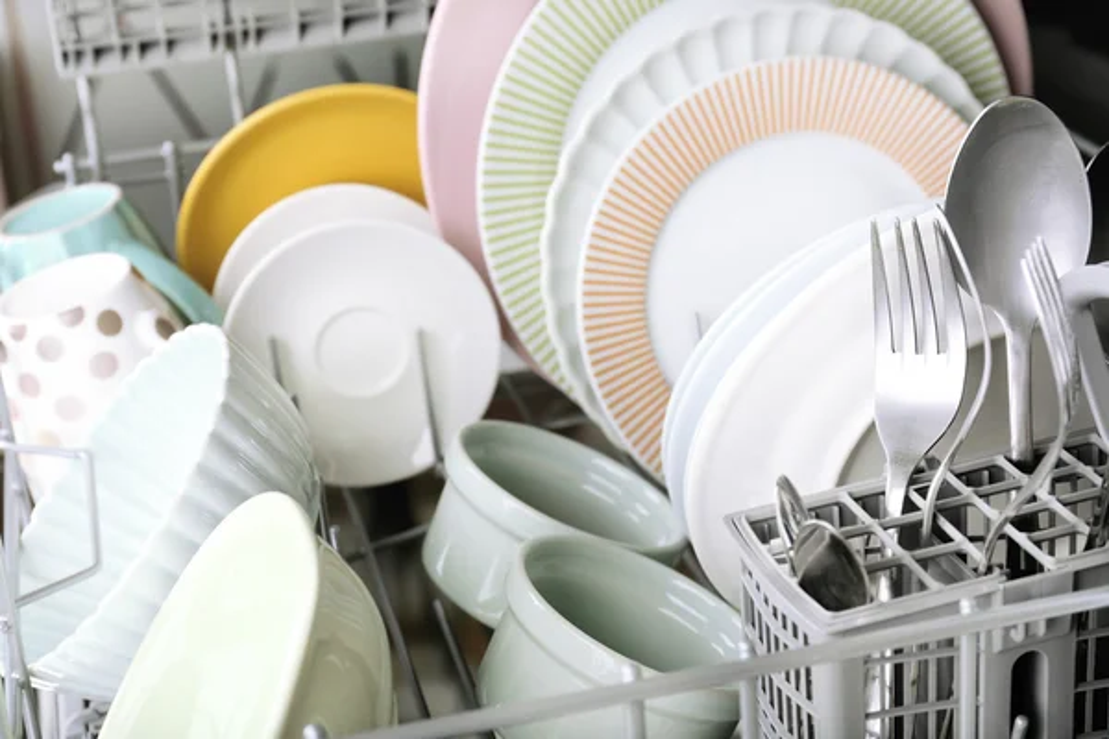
What width must the gripper clear to close on the spoon near [1011, 217]?
A: 5.0 cm
B: 2.4 cm
A
So which is further, the orange striped plate near [694, 154] or the spoon near [1011, 217]?
A: the orange striped plate
B: the spoon
A
What's your best estimate of how long the ceramic bowl near [154, 499] is?
A: 6.0 cm
B: 15.0 cm
C: 23.6 cm
D: 9.5 cm
B
